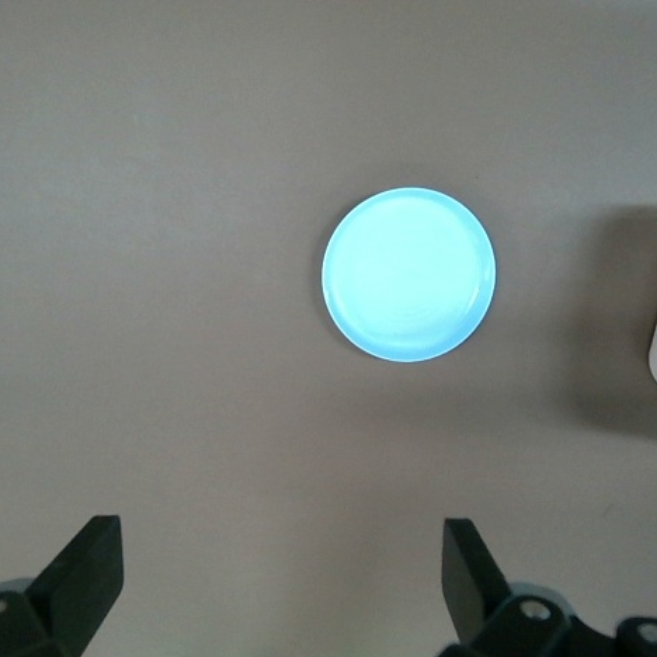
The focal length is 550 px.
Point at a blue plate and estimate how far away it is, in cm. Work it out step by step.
Location: (410, 260)
Opposite edges: (408, 188), (408, 361)
Size in pixels = 361 - 188 = 173 px
Real size ≈ 18.5 cm
Distance = focal length × real size / size in pixels = 550 × 18.5 / 173 = 58.8 cm
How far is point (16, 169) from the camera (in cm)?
58.2
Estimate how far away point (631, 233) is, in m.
0.592
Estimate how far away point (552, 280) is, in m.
0.601
